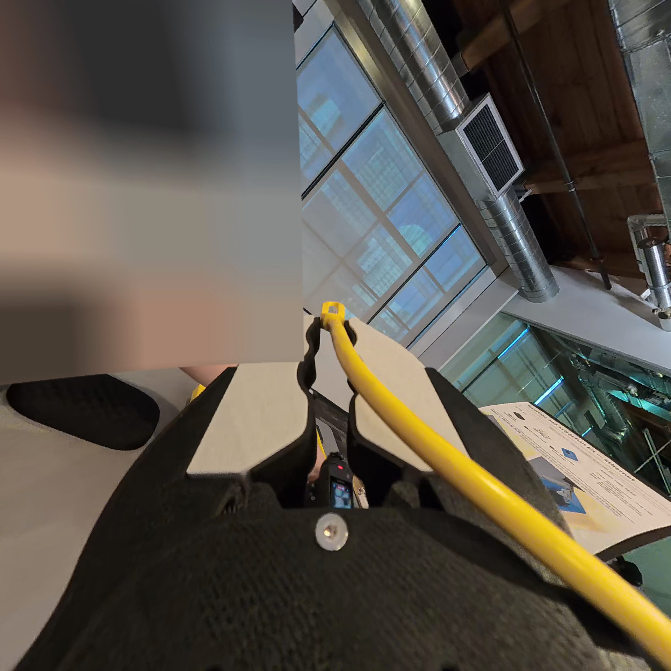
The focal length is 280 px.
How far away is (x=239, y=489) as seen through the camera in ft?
0.203

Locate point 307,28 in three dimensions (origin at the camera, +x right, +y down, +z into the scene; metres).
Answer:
(-0.230, -2.540, 2.332)

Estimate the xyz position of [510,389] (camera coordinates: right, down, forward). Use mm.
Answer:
(2952, 913, 4761)

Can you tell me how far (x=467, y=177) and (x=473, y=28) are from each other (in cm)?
107.8

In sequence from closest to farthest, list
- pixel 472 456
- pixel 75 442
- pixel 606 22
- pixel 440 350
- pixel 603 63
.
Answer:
pixel 472 456
pixel 75 442
pixel 606 22
pixel 603 63
pixel 440 350

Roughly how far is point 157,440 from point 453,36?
3.484 m

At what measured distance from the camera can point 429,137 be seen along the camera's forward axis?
2.808 m

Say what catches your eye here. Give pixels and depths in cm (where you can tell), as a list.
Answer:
- instruction board [581, 483]: 44.2 cm
- yellow cord [454, 457]

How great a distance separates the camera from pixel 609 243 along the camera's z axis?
2.960 m

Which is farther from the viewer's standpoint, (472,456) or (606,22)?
(606,22)

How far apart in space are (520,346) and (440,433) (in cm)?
522.6

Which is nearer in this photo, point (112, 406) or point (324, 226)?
point (112, 406)

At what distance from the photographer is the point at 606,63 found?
73.54 inches

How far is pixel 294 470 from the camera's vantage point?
7.2 centimetres

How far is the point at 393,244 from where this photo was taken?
3311 mm

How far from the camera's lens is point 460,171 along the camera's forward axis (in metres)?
2.475

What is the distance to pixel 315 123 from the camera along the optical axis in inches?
104.04

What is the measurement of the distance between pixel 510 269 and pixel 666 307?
1.675 meters
